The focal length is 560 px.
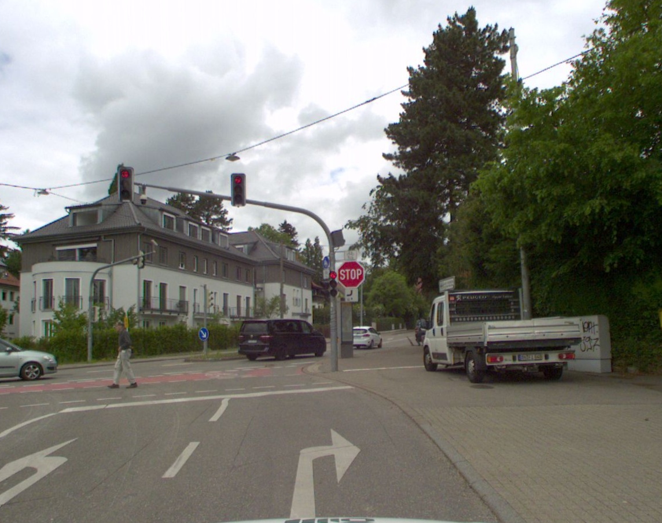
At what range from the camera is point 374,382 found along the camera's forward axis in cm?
1310

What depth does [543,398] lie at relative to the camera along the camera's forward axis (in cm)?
931

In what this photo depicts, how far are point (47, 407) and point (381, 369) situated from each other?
958 cm

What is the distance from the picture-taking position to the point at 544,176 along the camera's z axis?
12.8 m

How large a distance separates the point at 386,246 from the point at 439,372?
1508cm

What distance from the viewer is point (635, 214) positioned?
1206 cm

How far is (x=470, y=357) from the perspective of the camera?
501 inches

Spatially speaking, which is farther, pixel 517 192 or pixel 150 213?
pixel 150 213

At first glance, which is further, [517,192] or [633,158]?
[517,192]

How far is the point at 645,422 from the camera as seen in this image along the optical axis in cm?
708

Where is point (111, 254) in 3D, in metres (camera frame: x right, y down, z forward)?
(-17.56, -0.49, 44.56)

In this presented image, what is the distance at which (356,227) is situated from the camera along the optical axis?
29.8 m

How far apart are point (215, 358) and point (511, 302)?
1479 cm

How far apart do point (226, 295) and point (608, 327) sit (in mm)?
46463

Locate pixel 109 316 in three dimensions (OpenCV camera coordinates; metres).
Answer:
(-16.20, 4.01, 40.41)

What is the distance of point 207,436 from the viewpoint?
22.7 feet

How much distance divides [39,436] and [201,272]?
45.8 m

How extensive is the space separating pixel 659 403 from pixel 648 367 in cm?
511

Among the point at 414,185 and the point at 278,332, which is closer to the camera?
the point at 278,332

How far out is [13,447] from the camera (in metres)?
6.74

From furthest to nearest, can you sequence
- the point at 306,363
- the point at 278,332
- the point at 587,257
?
the point at 278,332, the point at 306,363, the point at 587,257

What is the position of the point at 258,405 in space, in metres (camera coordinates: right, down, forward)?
(-1.29, 2.52, 9.69)

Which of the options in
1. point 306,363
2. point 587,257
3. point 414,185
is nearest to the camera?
point 587,257
